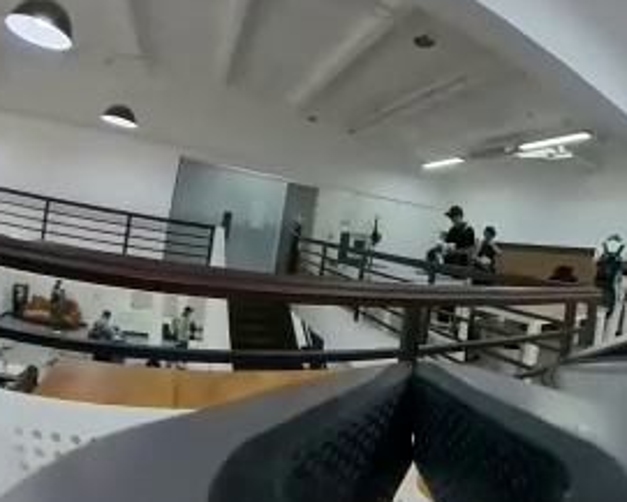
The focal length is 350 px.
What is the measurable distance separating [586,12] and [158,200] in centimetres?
672.7

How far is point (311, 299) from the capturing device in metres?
1.042

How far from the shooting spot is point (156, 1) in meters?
3.922

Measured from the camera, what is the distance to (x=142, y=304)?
20.957 ft

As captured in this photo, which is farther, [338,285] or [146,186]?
[146,186]

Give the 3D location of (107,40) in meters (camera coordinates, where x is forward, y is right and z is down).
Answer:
(4.801, -3.435, -3.114)

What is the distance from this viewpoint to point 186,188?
638.3 cm

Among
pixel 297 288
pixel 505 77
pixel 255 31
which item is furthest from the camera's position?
pixel 255 31

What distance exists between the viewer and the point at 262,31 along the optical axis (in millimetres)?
4284

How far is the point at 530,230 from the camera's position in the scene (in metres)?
5.324

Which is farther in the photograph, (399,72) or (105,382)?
(399,72)

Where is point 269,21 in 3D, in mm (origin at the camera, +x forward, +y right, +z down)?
(4027, -703, -2909)

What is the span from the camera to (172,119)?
5.998 metres

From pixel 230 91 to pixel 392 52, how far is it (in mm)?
3439

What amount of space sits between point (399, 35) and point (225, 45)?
275.6 cm

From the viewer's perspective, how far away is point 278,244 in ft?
22.507

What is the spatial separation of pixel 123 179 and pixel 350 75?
14.453 feet

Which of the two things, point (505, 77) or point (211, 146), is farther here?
point (211, 146)

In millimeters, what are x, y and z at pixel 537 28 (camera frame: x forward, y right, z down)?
(1231, 1042, -1072)

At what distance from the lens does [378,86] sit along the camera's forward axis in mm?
4881

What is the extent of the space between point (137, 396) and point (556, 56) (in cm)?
205.8

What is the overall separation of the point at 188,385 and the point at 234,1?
448.6 cm

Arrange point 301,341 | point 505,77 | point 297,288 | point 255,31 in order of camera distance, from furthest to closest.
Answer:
point 301,341 → point 255,31 → point 505,77 → point 297,288
